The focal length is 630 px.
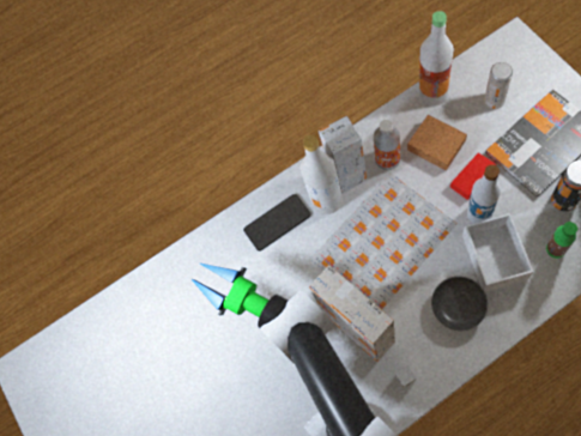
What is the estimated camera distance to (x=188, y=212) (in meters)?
2.464

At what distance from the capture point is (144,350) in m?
1.473

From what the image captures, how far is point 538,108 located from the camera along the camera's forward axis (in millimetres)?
1508

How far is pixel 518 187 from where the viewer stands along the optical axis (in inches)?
57.60

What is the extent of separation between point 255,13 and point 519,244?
6.011 ft

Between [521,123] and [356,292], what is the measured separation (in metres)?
0.652

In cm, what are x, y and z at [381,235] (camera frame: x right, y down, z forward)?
(21.8, 4.1, 147.7)

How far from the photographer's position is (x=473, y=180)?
1.459m

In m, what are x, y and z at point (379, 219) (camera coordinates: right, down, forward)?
(0.215, 0.004, 1.493)

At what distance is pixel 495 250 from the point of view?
141.3 cm

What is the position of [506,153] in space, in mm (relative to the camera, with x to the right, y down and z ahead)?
(525, -156, 1478)

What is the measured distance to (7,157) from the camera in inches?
106.13

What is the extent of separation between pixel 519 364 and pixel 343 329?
37.80 inches

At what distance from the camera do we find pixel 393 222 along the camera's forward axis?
1.484 metres

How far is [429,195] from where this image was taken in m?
1.494
